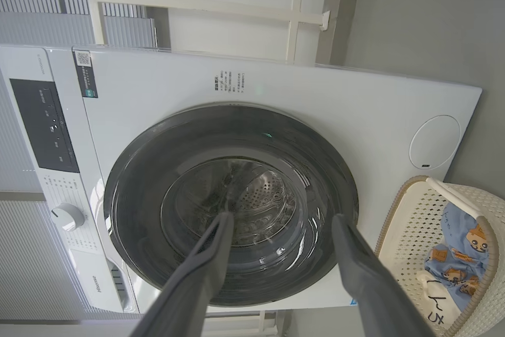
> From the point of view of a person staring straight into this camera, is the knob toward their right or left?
Right.
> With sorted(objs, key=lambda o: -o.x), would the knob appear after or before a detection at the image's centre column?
After.
